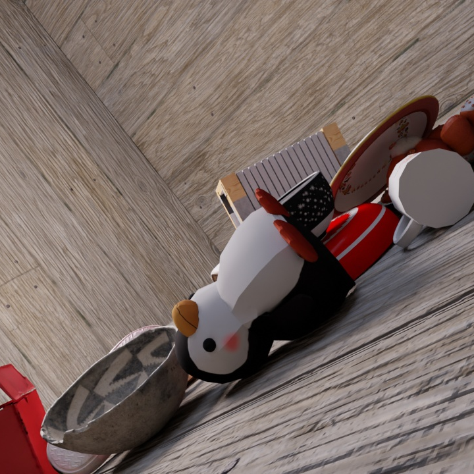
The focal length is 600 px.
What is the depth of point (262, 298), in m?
0.541
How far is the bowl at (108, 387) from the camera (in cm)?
69.0
